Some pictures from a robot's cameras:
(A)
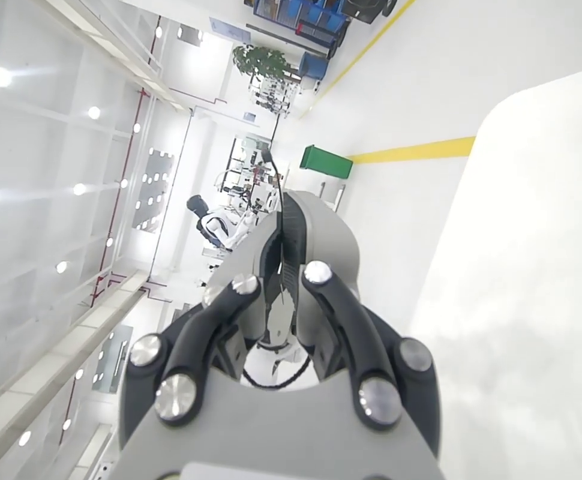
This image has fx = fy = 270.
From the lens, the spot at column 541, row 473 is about 270mm away.
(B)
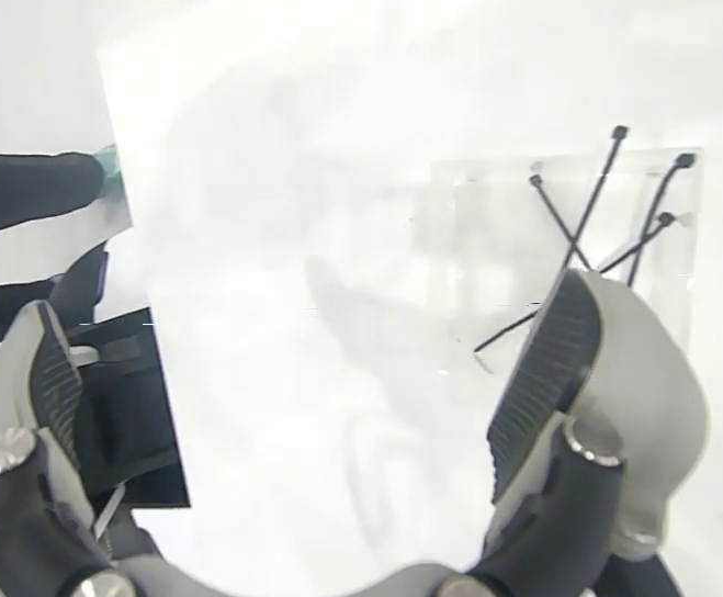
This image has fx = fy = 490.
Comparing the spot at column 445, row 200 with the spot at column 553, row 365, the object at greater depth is the spot at column 445, row 200.
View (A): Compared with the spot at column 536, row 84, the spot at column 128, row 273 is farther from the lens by 6416mm.
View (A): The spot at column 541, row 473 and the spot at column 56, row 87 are 6481mm apart.
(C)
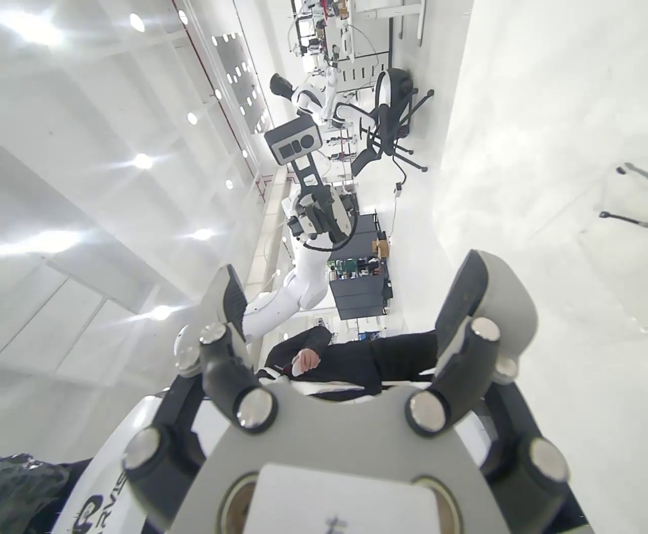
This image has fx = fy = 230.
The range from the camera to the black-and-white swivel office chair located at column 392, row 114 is 2325mm.
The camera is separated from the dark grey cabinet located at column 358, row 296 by 5179mm.
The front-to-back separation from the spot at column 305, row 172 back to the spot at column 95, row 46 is 3065mm.
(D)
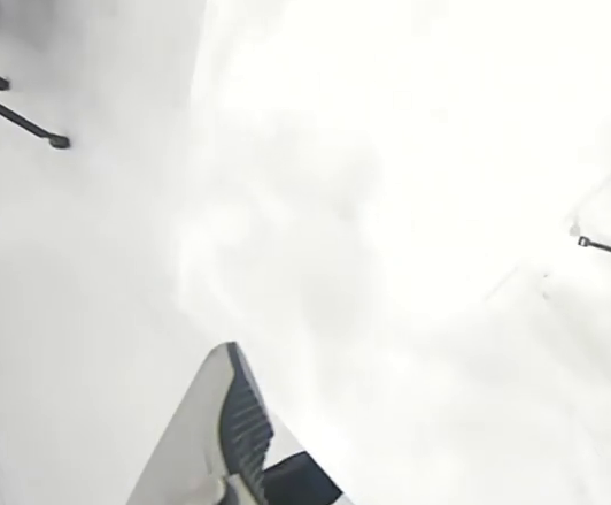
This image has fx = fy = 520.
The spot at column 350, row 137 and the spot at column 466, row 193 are 84mm apart.
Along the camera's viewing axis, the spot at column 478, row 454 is 263mm out.
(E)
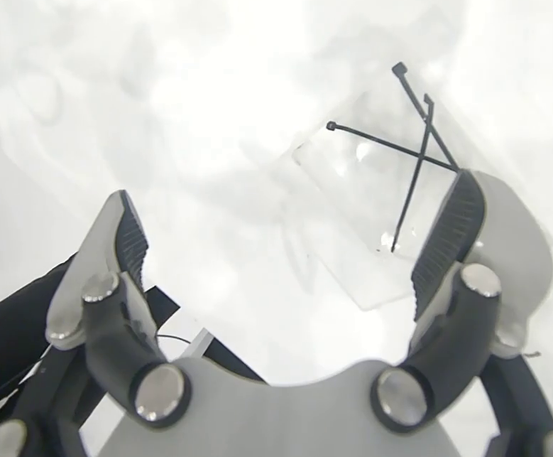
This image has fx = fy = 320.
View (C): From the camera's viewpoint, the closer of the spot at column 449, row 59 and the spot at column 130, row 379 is the spot at column 449, row 59.
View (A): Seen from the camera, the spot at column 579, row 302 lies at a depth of 265mm.
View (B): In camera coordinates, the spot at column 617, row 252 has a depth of 229mm.
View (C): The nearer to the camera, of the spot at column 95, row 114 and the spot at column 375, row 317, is the spot at column 95, row 114.
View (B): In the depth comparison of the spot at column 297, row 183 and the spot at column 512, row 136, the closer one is the spot at column 512, row 136.
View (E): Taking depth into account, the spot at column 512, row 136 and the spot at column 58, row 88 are 315mm apart.
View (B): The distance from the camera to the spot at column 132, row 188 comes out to 321mm.
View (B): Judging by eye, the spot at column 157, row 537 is 730mm from the camera.
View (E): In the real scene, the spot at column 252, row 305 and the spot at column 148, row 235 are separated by 113mm, point to point.
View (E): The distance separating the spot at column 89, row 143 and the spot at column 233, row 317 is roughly 197mm.
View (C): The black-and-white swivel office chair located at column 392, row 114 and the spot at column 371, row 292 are 3640mm apart.
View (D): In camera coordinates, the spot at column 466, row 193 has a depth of 251mm.
